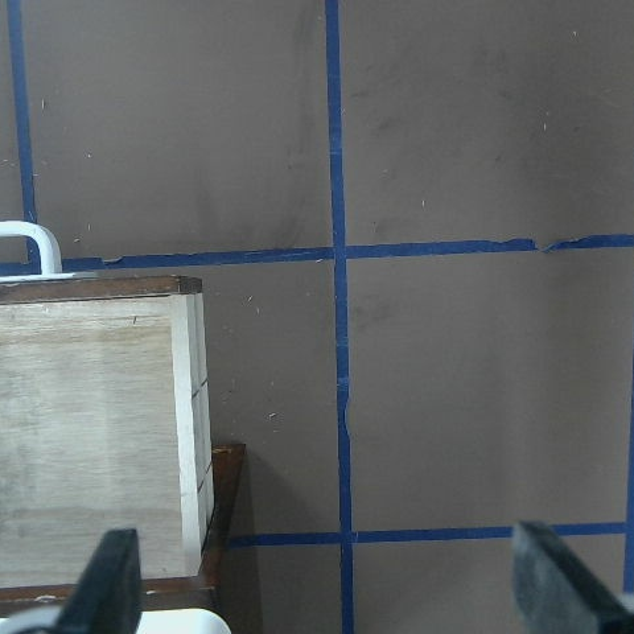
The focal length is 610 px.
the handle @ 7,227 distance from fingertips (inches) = 10.3
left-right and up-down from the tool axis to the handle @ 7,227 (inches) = left by 6.4 and up by 3.5
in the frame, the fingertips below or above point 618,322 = below
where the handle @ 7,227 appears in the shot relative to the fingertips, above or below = above
